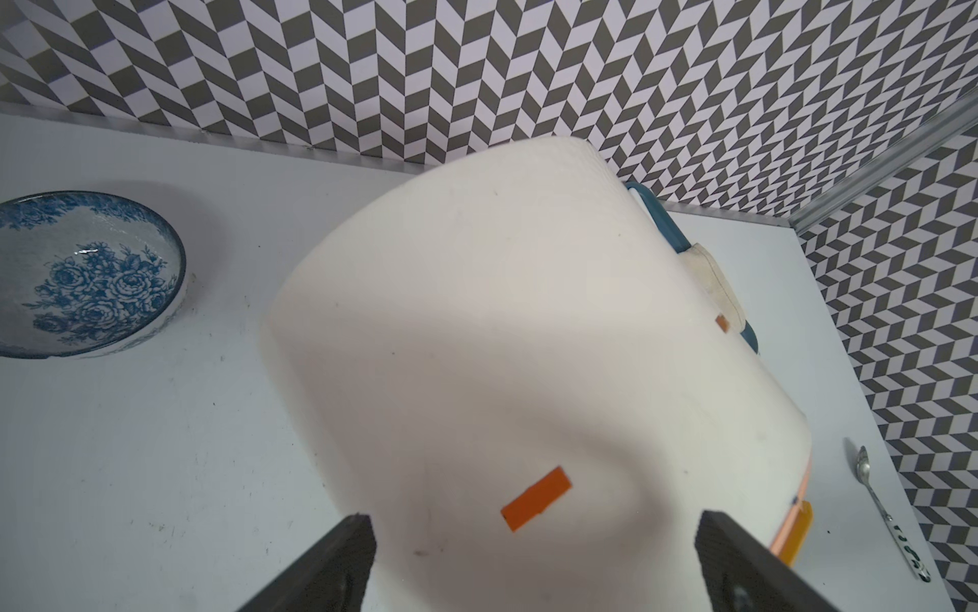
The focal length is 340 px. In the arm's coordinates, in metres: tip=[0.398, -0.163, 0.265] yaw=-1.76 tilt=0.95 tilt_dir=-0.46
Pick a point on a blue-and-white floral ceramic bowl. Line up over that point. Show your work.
Blue-and-white floral ceramic bowl: pixel (124, 271)
Spot straight below the gripper: (422, 502)
Offset right in the picture ≈ -0.255 m
Offset up in the picture ≈ 0.161 m
Picture right, in the arm's axes = (cos(yaw), sin(yaw)) = (cos(-1.76), sin(-1.76)) = (-0.188, -0.982)
Picture up, in the arm's axes = (-sin(yaw), cos(yaw)) = (0.982, -0.188)
Move = offset right × picture right + offset up × picture up = -0.255 × (-0.188, -0.982) + 0.161 × (0.982, -0.188) = (0.206, 0.220) m
Goal = tip + move = (0.398, -0.163) + (0.206, 0.220) = (0.604, 0.057) m
Distance to move = √(0.206² + 0.220²) = 0.301 m
Lined up before moving (within 0.02 m)? 0.301 ≥ 0.02, so no
